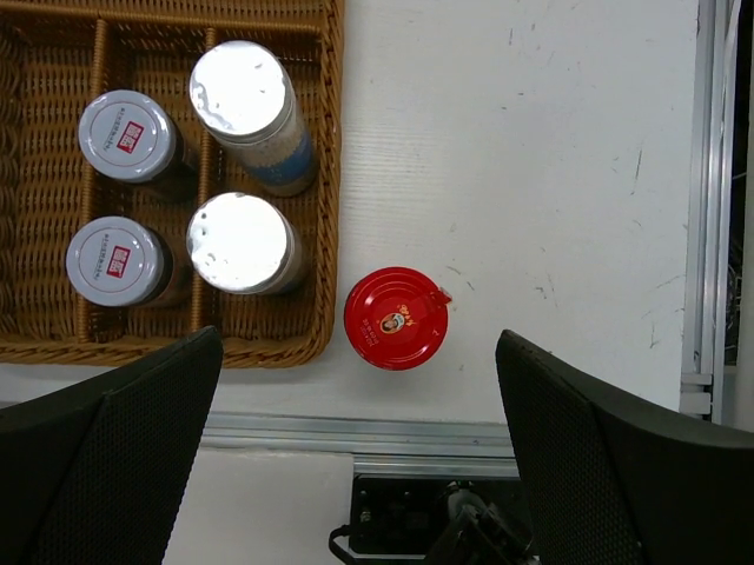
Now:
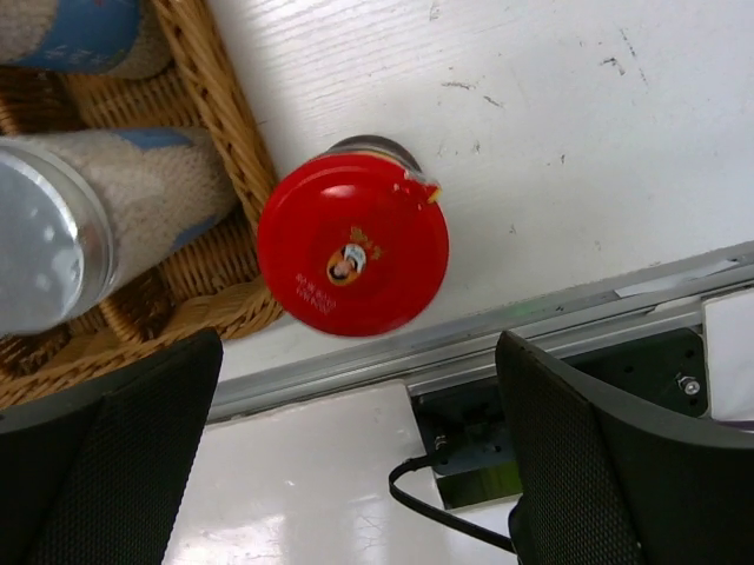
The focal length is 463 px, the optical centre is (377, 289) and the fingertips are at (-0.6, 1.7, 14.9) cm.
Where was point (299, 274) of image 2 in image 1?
[366, 319]
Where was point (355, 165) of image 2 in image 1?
[414, 276]
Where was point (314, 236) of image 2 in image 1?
[382, 302]
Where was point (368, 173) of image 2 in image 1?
[419, 281]
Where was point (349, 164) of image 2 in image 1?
[412, 274]
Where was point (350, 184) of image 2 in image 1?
[409, 283]
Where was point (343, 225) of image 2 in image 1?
[399, 302]
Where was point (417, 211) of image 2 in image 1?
[437, 308]
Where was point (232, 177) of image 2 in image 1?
[319, 266]
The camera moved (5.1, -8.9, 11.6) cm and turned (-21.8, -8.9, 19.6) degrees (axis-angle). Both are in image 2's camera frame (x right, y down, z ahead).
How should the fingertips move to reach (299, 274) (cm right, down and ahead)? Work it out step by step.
Same point in image 1: (366, 319)
Lens distortion: small
With the camera's turn undone = (366, 319) rotated by (21.8, 8.9, -19.6) degrees = (419, 130)
Disparity in y = 130 - 274 = -144 px
Pixels from centre = 130 - 289 = -159 px
Depth = (focal length * move down - pixels from centre * move ahead) / disparity = (463 * (-8.9) - (-159) * 11.6) / (-144) = (-4120.7 - (-1844.4)) / (-144) = -2276.3 / (-144) = 15.8 cm
Right of the camera = (x - centre x) * depth / focal length = (299 - 377) * 15.8 / 463 = -2.7 cm
Down from the camera = (y - centre y) * depth / focal length = (274 - 289) * 15.8 / 463 = -0.5 cm
From the fingertips = (right, down, depth) - fingertips = (-2.7, -0.5, 15.8) - (-0.6, 1.7, 14.9) = (-2.1, -2.2, 0.9) cm
Would the fingertips close on that exact spot? no
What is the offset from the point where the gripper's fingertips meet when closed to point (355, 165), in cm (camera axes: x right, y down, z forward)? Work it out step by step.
Same point in image 1: (414, 276)
Lens distortion: small
With the camera's turn undone = (414, 276) rotated by (21.8, 8.9, -19.6) degrees = (454, 62)
Disparity in y = 62 - 165 = -103 px
Pixels from centre = 62 - 289 = -227 px
Depth = (focal length * move down - pixels from centre * move ahead) / disparity = (463 * (-8.9) - (-227) * 11.6) / (-103) = (-4120.7 - (-2633.2)) / (-103) = -1487.5 / (-103) = 14.4 cm
Right of the camera = (x - centre x) * depth / focal length = (355 - 377) * 14.4 / 463 = -0.7 cm
Down from the camera = (y - centre y) * depth / focal length = (165 - 289) * 14.4 / 463 = -3.9 cm
From the fingertips = (right, down, depth) - fingertips = (-0.7, -3.9, 14.4) - (-0.6, 1.7, 14.9) = (-0.1, -5.6, -0.5) cm
Would the fingertips close on that exact spot? no
